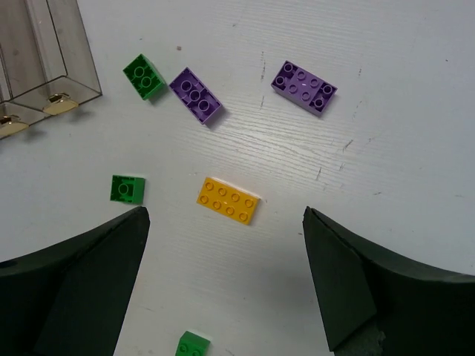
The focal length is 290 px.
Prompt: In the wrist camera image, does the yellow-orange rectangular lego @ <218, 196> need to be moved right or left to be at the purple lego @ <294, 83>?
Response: Right

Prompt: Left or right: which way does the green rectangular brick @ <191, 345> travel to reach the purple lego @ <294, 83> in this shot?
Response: Right

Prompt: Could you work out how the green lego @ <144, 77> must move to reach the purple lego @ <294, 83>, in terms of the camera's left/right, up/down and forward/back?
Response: 17.2 cm to the right / 2.1 cm down / 3.9 cm back

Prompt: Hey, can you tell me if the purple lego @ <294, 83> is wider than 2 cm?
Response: Yes

